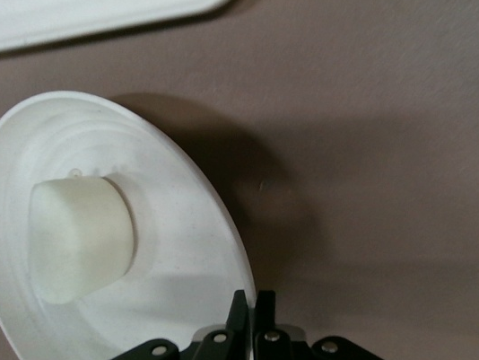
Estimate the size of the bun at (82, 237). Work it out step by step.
Real span ≈ 5.7 cm
Edge pixels: (82, 177), (82, 296)
Span in the image = 296 - 177 = 119 px
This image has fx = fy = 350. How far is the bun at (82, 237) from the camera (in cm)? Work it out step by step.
Depth = focal length × real span / span in the image = 350 × 5.7 / 119 = 16.8 cm
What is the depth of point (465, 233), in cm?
14.6
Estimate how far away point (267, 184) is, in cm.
16.6
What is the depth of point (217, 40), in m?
0.157
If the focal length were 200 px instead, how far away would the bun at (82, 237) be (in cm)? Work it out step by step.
Depth = focal length × real span / span in the image = 200 × 5.7 / 119 = 9.6 cm
